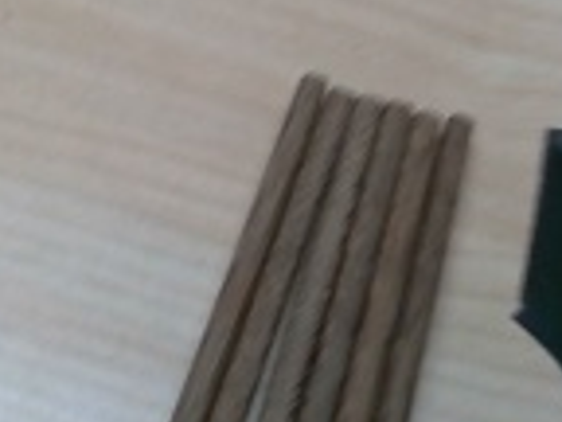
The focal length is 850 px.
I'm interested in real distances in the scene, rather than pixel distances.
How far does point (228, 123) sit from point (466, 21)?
0.078m

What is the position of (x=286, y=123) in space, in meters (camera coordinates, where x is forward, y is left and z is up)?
(0.210, -0.001, 0.022)

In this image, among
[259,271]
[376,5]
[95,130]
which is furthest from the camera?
[376,5]

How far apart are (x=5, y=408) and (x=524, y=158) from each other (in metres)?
0.135

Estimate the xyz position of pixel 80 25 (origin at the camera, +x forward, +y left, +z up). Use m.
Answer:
(0.229, 0.056, 0.052)

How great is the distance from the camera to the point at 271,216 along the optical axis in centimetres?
19.2

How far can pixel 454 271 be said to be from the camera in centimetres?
19.7

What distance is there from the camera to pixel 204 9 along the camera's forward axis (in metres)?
0.237

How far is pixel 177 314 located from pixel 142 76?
0.070m

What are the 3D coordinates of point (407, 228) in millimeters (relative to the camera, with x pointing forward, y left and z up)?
(194, -27, -3)

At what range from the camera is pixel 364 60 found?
9.11 inches

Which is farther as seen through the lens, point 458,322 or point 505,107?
point 505,107

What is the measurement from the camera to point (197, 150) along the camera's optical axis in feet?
0.685

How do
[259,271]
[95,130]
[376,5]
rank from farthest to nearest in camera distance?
[376,5], [95,130], [259,271]

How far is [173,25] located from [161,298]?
85 mm

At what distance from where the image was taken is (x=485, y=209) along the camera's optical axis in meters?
0.207

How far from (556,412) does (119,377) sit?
8.7cm

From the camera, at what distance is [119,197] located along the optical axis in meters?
0.199

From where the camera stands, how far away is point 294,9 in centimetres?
24.0

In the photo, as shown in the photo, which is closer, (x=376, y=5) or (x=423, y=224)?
(x=423, y=224)

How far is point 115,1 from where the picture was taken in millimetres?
236

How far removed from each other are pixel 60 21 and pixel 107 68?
0.076 feet

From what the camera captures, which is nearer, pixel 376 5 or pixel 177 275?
pixel 177 275
